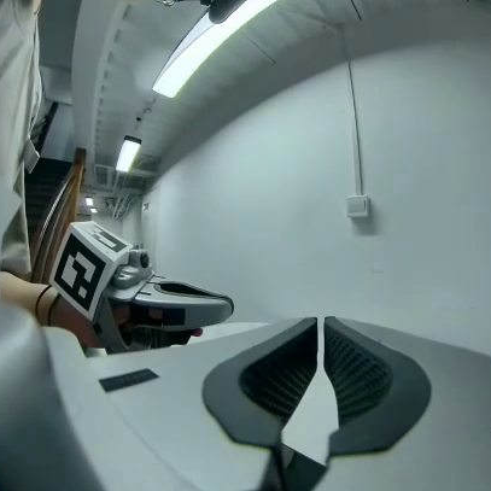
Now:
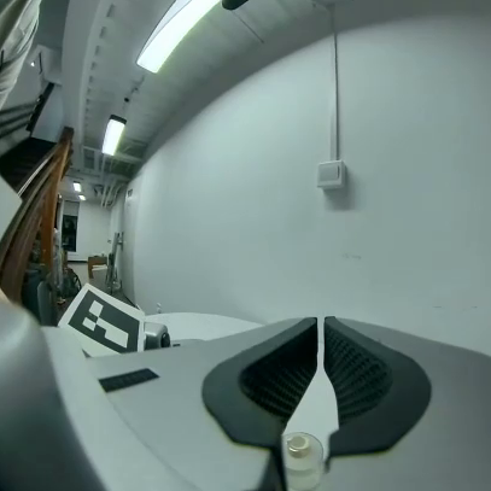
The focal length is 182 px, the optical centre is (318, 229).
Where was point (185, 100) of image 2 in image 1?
[196, 117]
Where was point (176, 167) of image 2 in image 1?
[197, 185]
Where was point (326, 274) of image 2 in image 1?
[355, 284]
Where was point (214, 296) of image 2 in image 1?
[251, 305]
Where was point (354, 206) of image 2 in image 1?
[377, 232]
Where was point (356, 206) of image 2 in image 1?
[379, 231]
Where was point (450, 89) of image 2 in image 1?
[455, 126]
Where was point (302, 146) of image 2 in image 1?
[328, 176]
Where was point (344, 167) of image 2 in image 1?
[369, 199]
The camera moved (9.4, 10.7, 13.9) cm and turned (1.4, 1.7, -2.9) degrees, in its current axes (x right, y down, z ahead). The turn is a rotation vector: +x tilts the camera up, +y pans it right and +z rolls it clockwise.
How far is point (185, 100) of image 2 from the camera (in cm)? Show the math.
In image 1: (196, 117)
Lens distortion: too large to triangulate
Estimated depth ≈ 141.4 cm
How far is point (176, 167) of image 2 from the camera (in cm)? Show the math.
In image 1: (197, 185)
Lens distortion: too large to triangulate
Estimated depth ≈ 124.1 cm
